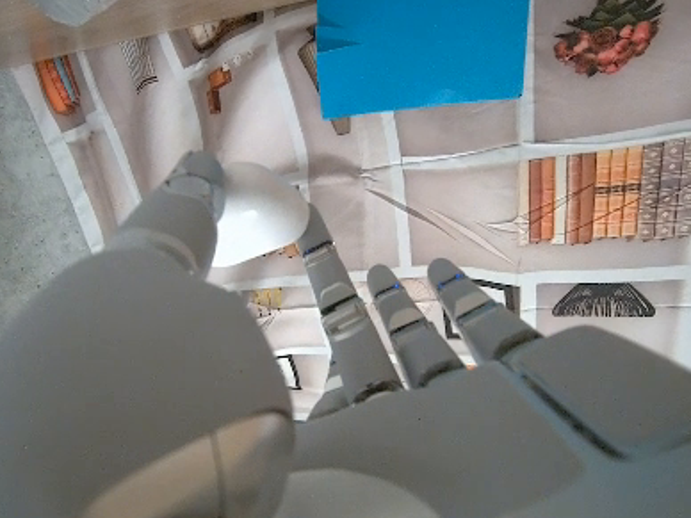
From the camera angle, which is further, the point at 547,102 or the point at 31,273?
the point at 31,273

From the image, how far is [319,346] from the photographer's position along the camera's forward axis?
0.71m

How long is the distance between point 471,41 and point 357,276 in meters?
0.34

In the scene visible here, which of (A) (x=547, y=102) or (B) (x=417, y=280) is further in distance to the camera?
(B) (x=417, y=280)

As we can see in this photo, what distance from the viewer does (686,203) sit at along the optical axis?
0.49 m

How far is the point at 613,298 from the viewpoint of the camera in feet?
1.78

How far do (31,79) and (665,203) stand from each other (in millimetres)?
1038

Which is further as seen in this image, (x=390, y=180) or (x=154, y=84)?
(x=154, y=84)

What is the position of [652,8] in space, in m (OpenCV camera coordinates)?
(0.316, -0.237, 0.455)

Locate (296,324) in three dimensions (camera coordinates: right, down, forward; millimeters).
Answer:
(-90, 110, 699)

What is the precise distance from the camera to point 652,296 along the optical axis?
1.728 feet

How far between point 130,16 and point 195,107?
155mm

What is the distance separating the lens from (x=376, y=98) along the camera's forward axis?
17.99 inches

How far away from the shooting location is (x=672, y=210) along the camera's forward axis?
0.50m

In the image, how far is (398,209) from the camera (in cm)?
60.7

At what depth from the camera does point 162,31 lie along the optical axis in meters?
0.61

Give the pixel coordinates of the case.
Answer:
(252,216)

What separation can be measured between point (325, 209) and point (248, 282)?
20.3 centimetres
